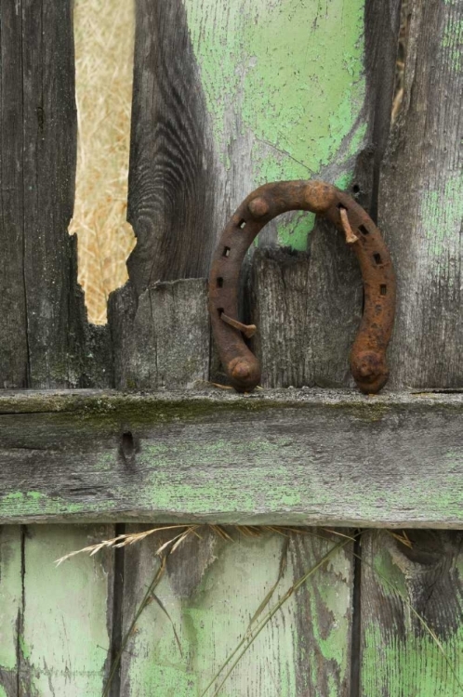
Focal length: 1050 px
In reality, the rusty horseshoe is 5 inches wide.
